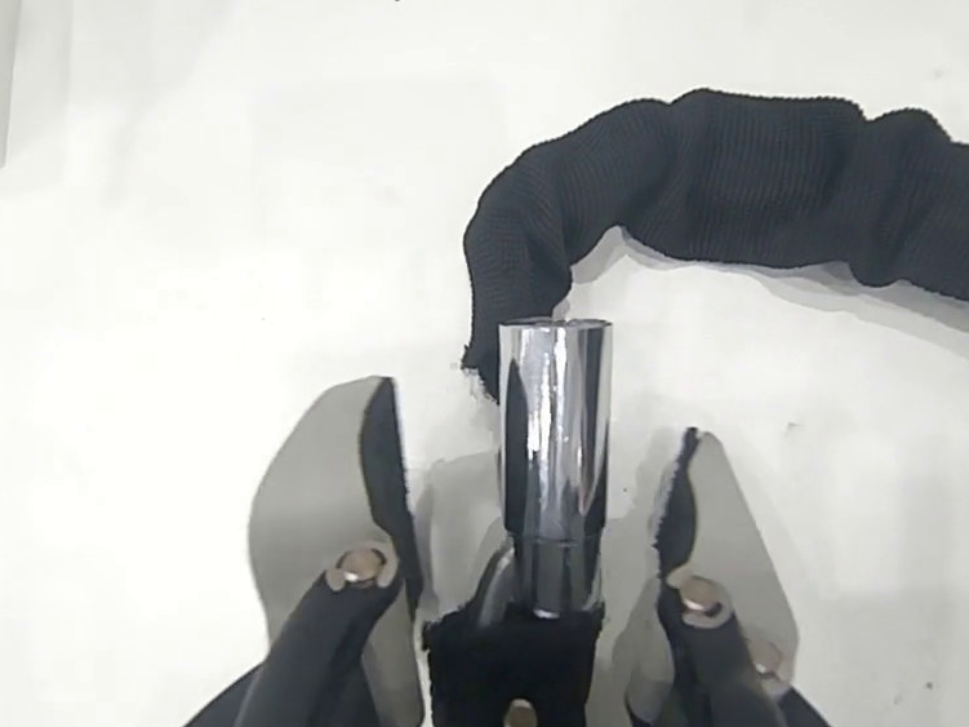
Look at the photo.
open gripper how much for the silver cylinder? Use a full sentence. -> The span of the silver cylinder from edge to edge is 0.7 inches.
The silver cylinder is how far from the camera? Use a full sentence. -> From where the picture was taken, the silver cylinder is about 4.0 inches away.
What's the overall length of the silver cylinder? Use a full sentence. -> In real life, the silver cylinder is about 1.9 inches long.
